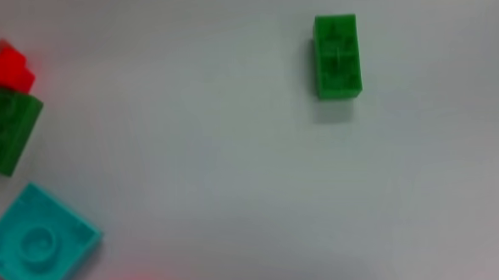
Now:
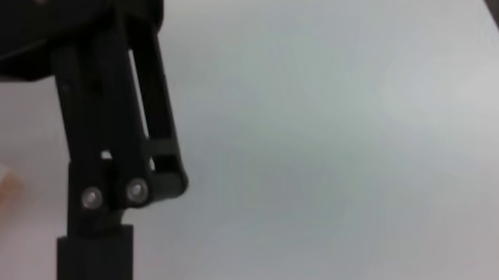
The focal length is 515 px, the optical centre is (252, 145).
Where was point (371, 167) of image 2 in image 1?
out of view
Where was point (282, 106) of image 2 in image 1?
out of view
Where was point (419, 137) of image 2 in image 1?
out of view
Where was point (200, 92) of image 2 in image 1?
out of view
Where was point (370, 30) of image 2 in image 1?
out of view
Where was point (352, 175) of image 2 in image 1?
out of view
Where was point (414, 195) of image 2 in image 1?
out of view
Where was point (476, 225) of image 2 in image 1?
out of view
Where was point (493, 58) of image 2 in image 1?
out of view
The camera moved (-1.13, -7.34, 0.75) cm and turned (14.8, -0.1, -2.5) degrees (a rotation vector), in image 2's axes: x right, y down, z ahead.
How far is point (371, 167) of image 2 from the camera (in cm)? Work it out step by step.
Match in image 1: out of view, so can't triangulate
Depth ≈ 24.8 cm
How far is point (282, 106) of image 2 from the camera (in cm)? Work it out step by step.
Match in image 1: out of view, so can't triangulate
Depth ≈ 26.3 cm
